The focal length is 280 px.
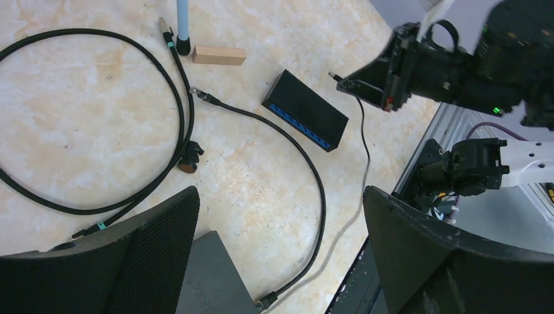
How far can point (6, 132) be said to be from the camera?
0.977ft

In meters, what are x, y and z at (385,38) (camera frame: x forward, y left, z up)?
(0.642, -0.238, 0.271)

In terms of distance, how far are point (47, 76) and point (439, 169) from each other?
0.608m

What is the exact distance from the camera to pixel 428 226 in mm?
91

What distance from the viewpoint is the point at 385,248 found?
0.118 meters

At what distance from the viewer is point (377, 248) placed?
127 millimetres

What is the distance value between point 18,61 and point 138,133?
14.6cm

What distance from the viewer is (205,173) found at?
1.261ft

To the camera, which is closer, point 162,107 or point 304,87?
point 162,107

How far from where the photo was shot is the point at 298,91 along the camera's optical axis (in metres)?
0.455

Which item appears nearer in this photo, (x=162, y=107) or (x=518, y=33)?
(x=518, y=33)

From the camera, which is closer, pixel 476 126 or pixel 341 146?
pixel 341 146

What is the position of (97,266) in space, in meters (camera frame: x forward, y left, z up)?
(0.066, 0.044, -0.026)

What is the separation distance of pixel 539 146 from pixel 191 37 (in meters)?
0.547

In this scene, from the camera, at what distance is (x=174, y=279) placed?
0.375 ft

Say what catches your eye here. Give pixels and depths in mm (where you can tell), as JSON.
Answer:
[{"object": "black cable", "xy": [316, 171]}, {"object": "bench", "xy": [78, 131], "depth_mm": 328}]

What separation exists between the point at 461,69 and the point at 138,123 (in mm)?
388

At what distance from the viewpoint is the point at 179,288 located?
119mm
